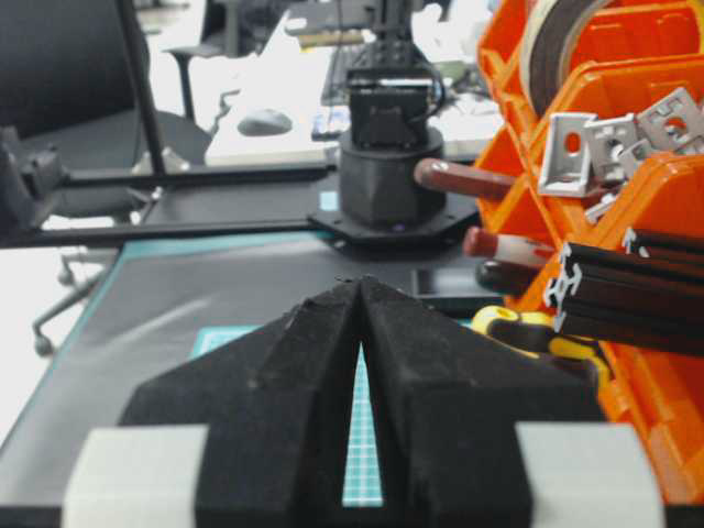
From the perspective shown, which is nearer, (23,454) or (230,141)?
(23,454)

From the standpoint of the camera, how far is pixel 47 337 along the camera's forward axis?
193.9 centimetres

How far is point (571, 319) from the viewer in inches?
7.60

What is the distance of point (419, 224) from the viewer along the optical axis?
2.552 ft

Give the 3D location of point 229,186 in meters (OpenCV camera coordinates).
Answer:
(-0.158, -0.117, 0.954)

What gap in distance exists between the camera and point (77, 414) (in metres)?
0.578

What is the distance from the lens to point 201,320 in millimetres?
678

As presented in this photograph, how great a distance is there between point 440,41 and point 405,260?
3.152 feet

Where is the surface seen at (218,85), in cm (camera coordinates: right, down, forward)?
(-57.2, -83.6, 315.6)

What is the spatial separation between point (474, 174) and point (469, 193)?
1.4 cm

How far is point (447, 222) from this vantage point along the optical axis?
78.1 centimetres

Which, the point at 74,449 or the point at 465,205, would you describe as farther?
the point at 465,205

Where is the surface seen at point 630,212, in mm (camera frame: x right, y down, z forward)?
(91, -20, 229)

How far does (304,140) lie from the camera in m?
1.189

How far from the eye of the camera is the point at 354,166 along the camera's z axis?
77.1 cm

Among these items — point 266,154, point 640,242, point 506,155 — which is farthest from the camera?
point 266,154

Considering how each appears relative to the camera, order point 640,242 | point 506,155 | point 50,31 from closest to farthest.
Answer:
point 640,242 < point 506,155 < point 50,31

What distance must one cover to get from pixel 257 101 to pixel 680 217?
122.0cm

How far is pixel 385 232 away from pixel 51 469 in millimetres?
400

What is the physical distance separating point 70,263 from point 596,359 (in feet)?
6.847

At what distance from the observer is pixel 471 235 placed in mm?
421

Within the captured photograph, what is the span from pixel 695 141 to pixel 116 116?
6.612ft

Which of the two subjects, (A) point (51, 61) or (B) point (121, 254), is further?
(A) point (51, 61)
